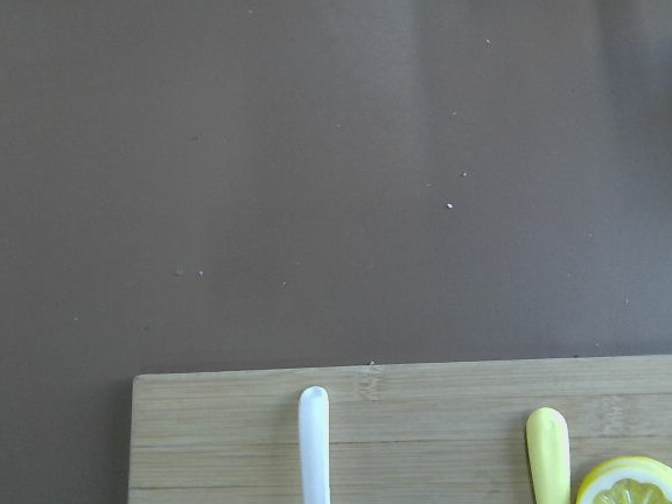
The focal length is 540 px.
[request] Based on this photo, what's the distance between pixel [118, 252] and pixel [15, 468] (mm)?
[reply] approx 149 millimeters
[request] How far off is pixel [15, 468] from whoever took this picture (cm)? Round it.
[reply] I'd say 34 centimeters.
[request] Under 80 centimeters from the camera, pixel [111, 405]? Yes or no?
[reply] Yes
